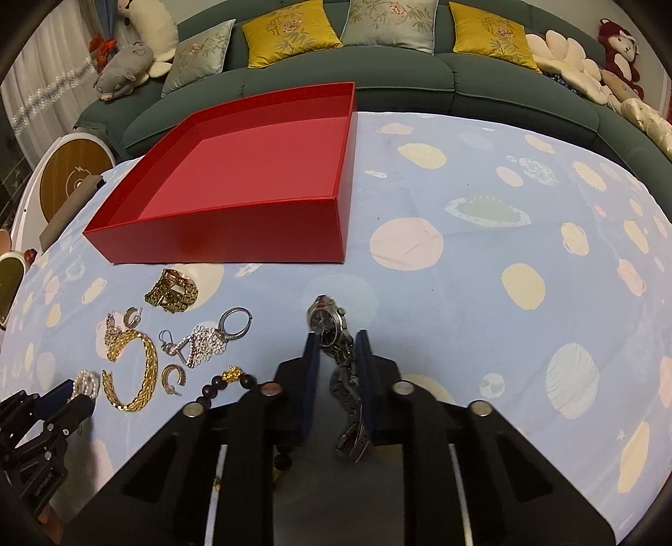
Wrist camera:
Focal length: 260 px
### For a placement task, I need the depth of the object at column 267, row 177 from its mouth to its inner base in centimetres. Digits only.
5.0

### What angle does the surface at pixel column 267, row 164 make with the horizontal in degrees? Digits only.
0

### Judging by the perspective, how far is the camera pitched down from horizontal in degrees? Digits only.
55

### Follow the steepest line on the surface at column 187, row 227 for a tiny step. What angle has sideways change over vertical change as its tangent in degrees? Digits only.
2

